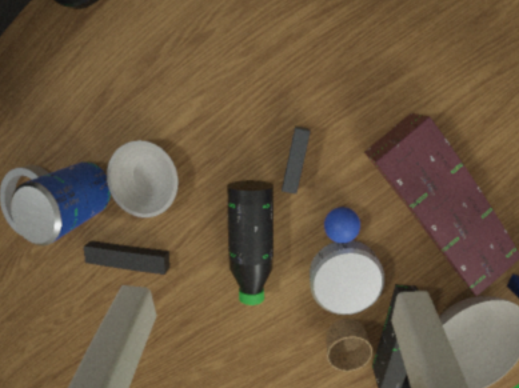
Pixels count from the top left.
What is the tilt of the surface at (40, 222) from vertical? 90°
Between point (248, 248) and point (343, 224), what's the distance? 10.2 cm
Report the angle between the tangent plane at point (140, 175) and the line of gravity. 89°
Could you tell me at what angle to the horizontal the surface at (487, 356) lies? 57°
